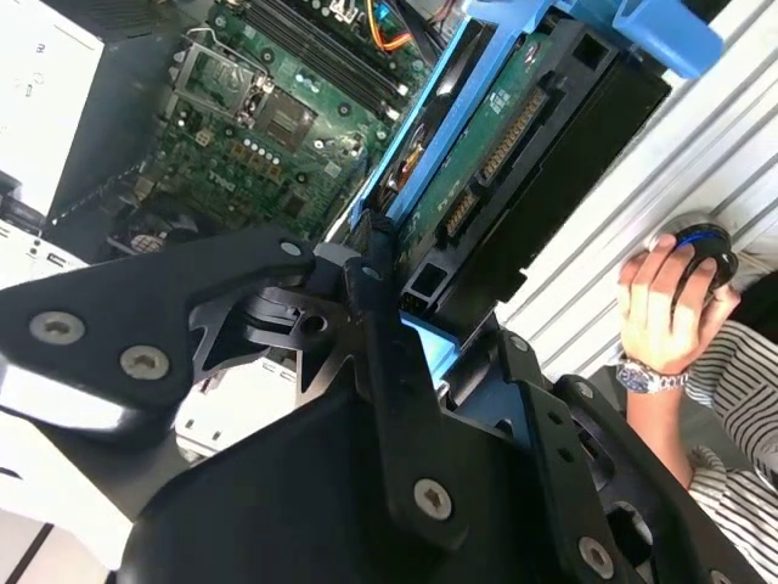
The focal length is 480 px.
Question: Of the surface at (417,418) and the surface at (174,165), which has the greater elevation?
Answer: The surface at (417,418).

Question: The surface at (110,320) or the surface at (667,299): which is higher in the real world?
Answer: The surface at (110,320).

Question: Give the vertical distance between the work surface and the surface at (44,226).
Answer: 0.164 metres.

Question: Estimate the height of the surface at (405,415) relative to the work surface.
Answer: 0.402 metres.

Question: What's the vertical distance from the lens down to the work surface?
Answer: 0.456 metres.

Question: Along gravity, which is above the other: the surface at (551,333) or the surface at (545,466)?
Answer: The surface at (545,466).

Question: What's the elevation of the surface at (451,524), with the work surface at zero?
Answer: 0.419 metres.

